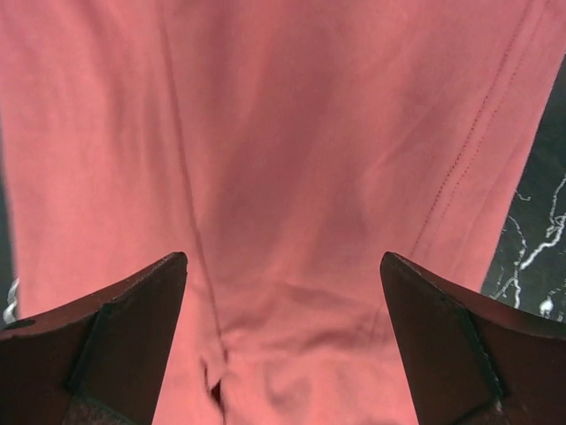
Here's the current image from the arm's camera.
Question: For point <210, 303> and point <402, 328>, which is farther from the camera?
Answer: point <210, 303>

Question: Quick one: depth of point <420, 181>? [centimeters] Roughly is fine. Just the number.
Answer: 17

Question: Give me the range from the camera to point <206, 323>. [centimeters] Roughly is fine. Just the number.
Answer: 19

Question: need distance point <242, 330> to point <206, 323>
[centimeters] Roughly is fine. Just the number.
Answer: 2

Question: Work out how far point <535, 185> is from the camera's viewpoint. [centimeters] Roughly is fine. Just the number.
Answer: 17

